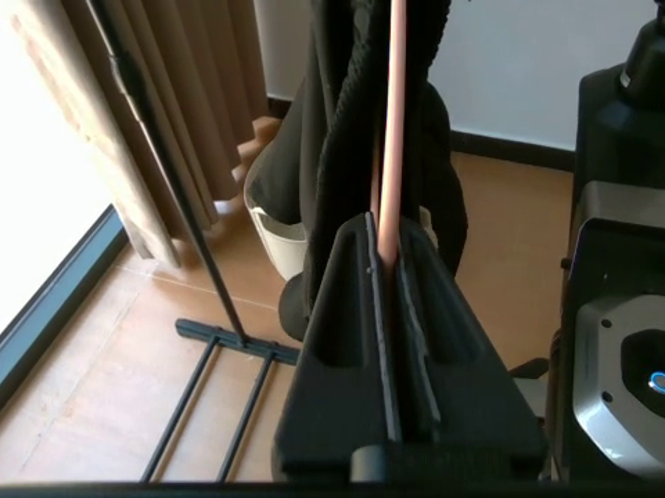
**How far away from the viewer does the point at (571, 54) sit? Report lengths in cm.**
138.6 centimetres

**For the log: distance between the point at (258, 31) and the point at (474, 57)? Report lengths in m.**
0.747 metres

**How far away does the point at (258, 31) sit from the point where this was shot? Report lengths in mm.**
1565 millimetres

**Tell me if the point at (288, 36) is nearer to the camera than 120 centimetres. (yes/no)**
No

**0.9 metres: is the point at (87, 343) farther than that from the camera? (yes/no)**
Yes

